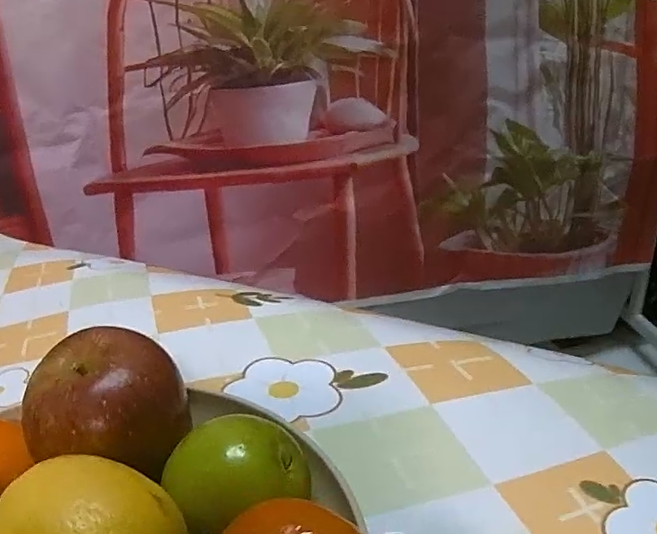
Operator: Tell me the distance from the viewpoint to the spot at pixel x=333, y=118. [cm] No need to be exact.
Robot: 83 centimetres
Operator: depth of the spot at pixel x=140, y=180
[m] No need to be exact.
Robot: 0.80 metres
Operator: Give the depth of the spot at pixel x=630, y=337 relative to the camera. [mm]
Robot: 1160 millimetres
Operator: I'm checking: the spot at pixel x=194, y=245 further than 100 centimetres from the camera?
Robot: nope
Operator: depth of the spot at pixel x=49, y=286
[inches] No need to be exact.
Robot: 16 inches
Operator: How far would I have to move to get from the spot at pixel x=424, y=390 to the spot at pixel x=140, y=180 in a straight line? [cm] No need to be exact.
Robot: 63 centimetres
